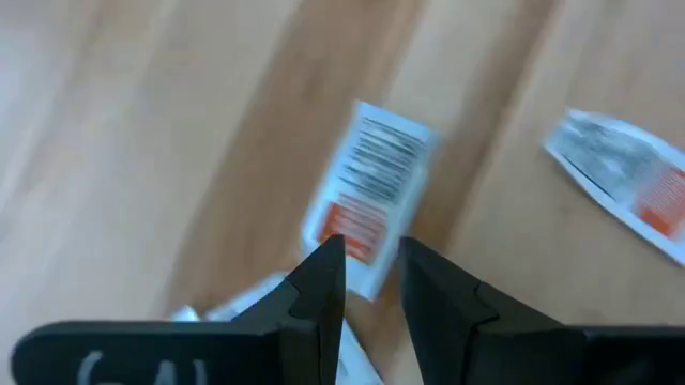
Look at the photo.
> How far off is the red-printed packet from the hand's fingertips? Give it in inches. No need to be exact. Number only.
1
